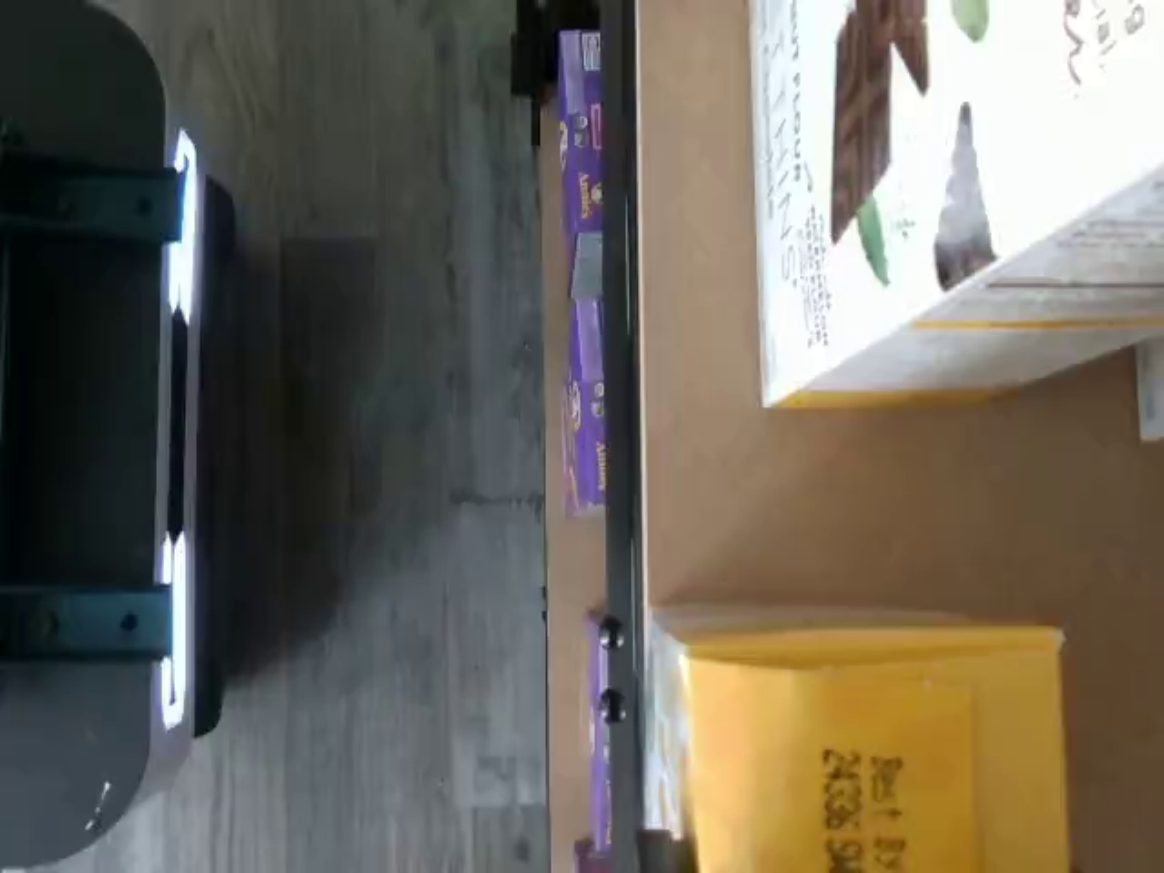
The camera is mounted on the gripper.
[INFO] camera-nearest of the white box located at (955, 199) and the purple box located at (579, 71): the white box
